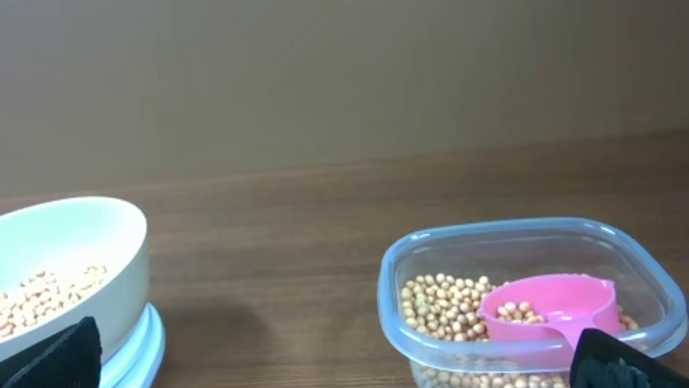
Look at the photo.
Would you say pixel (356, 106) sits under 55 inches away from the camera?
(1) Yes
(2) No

(1) Yes

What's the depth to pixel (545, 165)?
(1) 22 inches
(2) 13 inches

(1) 22 inches

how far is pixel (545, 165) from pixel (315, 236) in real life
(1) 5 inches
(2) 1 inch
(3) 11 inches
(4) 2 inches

(3) 11 inches

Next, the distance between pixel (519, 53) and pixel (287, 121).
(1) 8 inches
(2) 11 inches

(2) 11 inches

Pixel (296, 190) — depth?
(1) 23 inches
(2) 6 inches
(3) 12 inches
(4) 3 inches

(1) 23 inches

